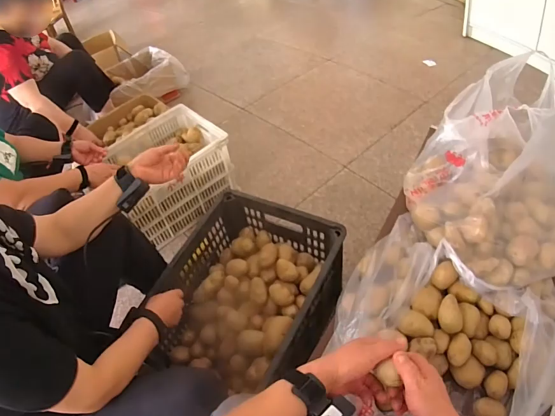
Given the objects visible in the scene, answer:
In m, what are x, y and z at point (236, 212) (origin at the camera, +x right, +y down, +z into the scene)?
(-0.112, 0.011, 1.082)

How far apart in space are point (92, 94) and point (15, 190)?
2.943ft

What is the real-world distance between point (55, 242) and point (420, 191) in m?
0.837

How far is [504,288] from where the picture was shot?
70.1cm

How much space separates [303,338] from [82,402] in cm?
55.7

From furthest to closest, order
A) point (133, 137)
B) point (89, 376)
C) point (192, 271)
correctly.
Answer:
point (133, 137) → point (192, 271) → point (89, 376)

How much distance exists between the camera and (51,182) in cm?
99.2

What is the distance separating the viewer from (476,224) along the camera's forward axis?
0.717 meters

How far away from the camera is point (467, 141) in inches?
35.10

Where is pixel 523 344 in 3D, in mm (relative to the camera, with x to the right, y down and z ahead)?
(450, 229, 574)

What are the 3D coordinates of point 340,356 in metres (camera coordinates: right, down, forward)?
(0.087, 0.198, 0.496)

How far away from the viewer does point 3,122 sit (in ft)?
4.521

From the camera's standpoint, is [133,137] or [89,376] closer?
[89,376]

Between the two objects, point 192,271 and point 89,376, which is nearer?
point 89,376

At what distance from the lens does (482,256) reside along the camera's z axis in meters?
0.733

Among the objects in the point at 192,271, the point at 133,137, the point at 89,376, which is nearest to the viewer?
the point at 89,376

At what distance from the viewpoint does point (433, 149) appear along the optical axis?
3.106 feet

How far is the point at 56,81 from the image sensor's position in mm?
1532

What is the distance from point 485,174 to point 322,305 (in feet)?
1.770

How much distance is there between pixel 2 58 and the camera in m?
1.168

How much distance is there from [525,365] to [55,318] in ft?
2.645

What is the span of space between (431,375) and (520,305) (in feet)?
1.026
